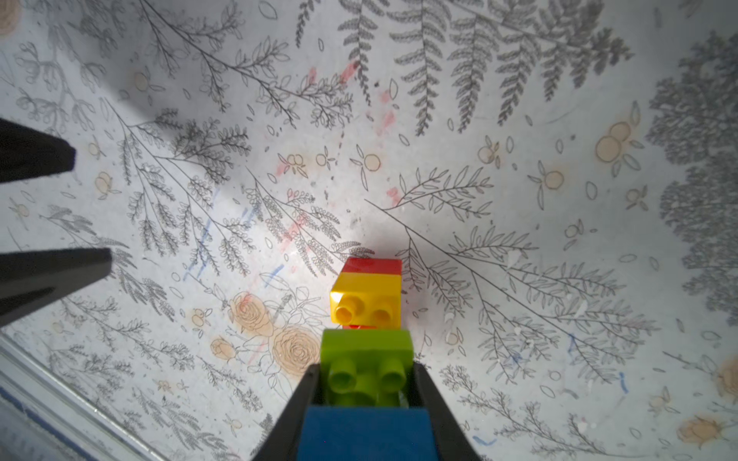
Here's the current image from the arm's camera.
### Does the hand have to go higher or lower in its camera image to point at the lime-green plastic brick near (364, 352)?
up

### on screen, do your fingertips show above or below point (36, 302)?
below

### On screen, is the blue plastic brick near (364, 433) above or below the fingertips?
below

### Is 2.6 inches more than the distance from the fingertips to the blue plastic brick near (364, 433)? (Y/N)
Y

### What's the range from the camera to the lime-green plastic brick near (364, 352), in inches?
about 3.4 inches

